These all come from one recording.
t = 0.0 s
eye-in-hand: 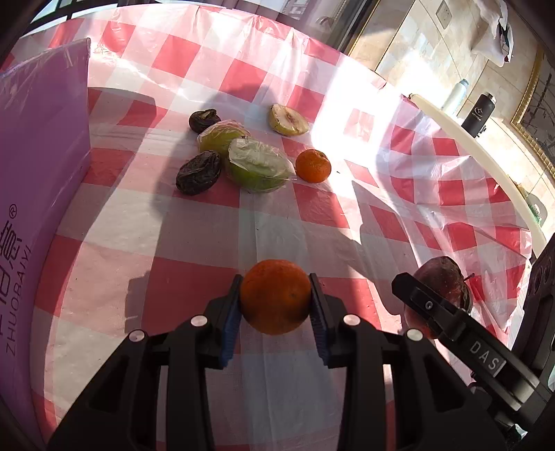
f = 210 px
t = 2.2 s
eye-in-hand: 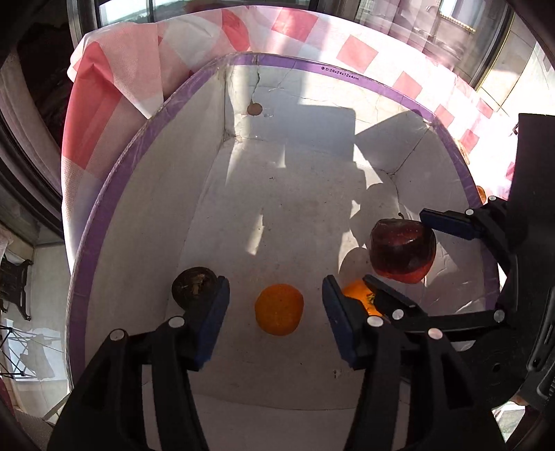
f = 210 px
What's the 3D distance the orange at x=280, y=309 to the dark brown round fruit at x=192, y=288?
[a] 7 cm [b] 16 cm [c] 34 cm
a

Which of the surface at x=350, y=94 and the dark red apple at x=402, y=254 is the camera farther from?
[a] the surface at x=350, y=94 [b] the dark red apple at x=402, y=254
a

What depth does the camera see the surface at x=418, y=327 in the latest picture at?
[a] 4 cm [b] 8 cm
b

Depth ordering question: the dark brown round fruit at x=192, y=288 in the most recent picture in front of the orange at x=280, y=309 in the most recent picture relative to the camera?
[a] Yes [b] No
b

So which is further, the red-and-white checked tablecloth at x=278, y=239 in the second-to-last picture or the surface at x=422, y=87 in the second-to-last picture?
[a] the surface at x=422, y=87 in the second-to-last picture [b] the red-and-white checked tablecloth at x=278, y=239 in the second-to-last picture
a

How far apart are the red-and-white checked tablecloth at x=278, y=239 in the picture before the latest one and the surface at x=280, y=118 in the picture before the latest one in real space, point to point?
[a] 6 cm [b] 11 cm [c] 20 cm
c

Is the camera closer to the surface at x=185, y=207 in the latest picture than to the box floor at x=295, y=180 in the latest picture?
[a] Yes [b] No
a

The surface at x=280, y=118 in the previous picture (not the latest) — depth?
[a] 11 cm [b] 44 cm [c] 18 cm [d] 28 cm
d

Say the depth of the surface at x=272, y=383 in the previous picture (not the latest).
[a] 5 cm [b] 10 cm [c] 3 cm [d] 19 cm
b

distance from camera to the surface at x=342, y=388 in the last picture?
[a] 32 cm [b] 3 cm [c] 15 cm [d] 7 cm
c

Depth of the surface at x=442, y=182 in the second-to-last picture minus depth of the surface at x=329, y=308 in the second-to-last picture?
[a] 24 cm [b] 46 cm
a

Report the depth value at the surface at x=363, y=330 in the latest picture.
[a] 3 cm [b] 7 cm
b

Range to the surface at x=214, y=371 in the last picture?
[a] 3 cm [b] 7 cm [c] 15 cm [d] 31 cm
c

